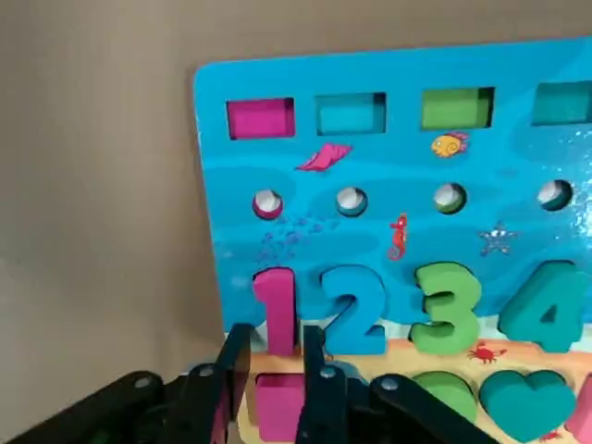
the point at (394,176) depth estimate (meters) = 0.133
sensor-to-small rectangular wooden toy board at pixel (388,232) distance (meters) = 0.140
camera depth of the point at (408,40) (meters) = 0.126
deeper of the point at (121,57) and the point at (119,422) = point at (121,57)
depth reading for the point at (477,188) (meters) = 0.133
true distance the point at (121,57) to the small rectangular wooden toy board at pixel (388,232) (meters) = 0.121
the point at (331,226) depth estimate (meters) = 0.140
